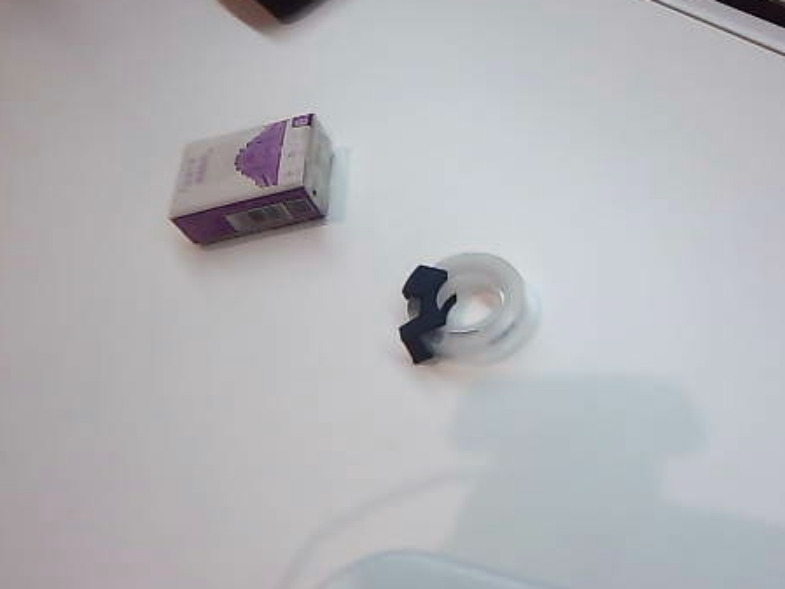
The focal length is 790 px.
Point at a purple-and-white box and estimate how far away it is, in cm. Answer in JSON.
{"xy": [252, 180], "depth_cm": 39.1}
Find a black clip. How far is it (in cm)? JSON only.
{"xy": [423, 285], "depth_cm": 33.1}
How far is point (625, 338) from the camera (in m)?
0.31
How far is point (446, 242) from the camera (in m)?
0.36
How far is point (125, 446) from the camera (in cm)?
35.6
